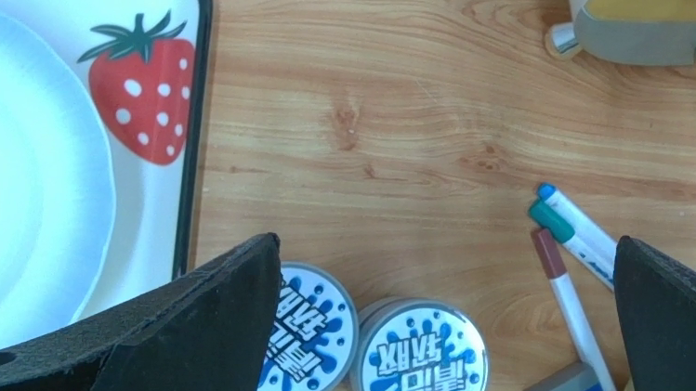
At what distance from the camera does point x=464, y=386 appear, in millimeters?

281 mm

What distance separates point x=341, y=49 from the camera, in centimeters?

37.1 cm

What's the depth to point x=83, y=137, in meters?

0.303 m

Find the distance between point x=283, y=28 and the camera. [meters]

0.368 m

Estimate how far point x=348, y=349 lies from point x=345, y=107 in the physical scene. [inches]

5.9 in

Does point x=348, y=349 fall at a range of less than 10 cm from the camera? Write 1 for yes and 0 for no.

0

